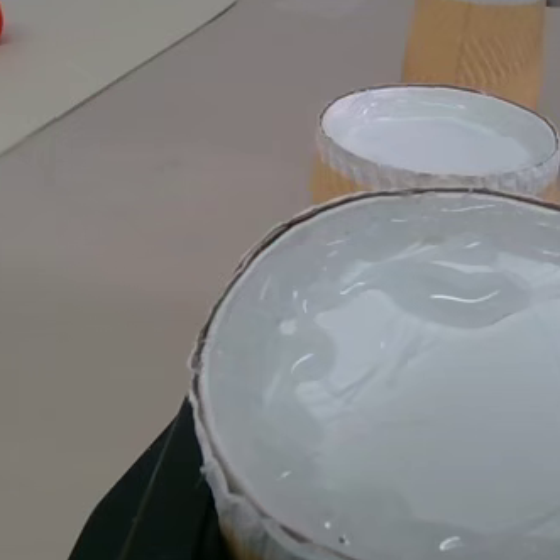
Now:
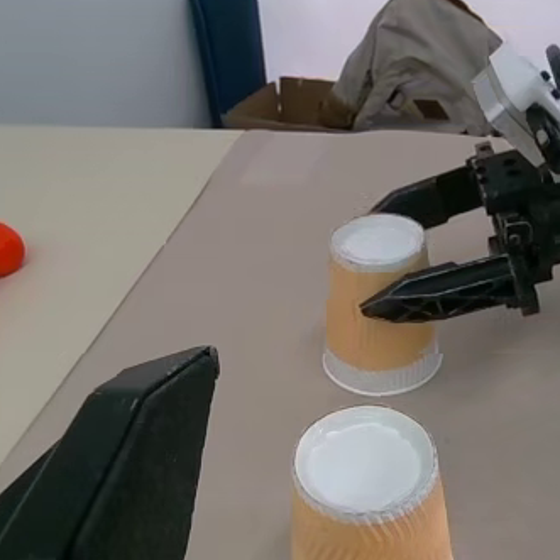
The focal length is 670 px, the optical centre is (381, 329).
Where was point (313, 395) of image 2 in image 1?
hidden
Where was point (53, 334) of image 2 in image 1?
[20, 103]
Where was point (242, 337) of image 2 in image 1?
[254, 133]
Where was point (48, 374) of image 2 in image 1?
[4, 136]
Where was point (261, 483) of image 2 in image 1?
hidden
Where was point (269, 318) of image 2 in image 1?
[289, 121]
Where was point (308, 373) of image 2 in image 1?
hidden
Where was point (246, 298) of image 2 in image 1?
[263, 101]
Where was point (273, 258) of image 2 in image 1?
[299, 73]
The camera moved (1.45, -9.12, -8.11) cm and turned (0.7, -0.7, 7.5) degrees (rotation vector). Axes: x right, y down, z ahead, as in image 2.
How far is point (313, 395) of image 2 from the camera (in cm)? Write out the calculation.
In image 1: hidden, so can't triangulate
Depth by eye ~ 37.5 cm
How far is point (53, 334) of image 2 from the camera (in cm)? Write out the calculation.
In image 1: (20, 103)
Lens distortion: small
Corrected for the turn = (20, 103) rotated by (-0.7, 0.7, -7.5) degrees = (6, 161)
Disparity in y = 161 - 334 = -173 px
Pixels from centre = 161 - 329 = -168 px
Depth = (focal length * move down - pixels from centre * move ahead) / disparity = (670 * (-9.12) - (-168) * (-8.11)) / (-173) = (-6110.4 - 1362.48) / (-173) = -7472.88 / (-173) = 43.2 cm
